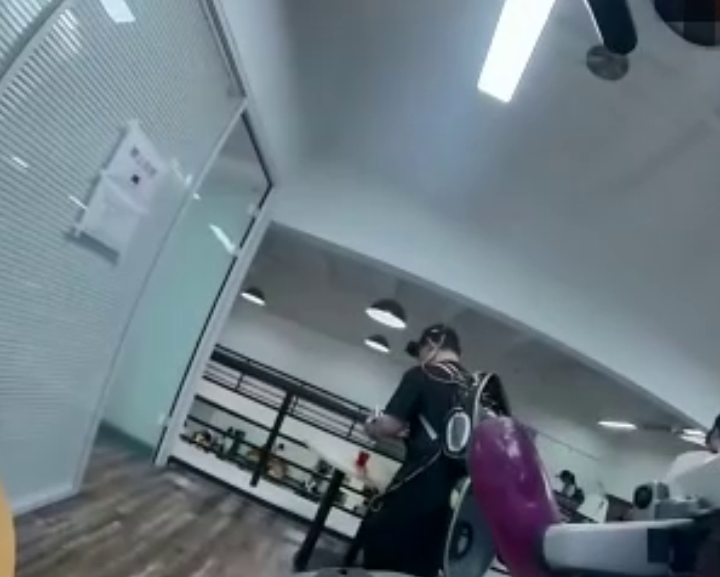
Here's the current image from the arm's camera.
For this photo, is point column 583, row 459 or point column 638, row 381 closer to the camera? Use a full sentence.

Of point column 583, row 459 and point column 638, row 381, nearest the camera position is point column 638, row 381.

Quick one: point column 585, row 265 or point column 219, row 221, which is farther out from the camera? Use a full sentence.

From the camera's viewpoint, the farther of point column 219, row 221 and point column 585, row 265 is point column 585, row 265.

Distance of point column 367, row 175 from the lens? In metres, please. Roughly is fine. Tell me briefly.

The depth of point column 367, row 175 is 3.1 m.

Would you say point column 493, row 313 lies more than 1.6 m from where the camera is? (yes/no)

yes

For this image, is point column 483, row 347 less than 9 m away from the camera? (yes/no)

yes

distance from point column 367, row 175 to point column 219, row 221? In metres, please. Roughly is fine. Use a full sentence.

The vector from point column 367, row 175 to point column 219, row 221 has a length of 1.3 m.

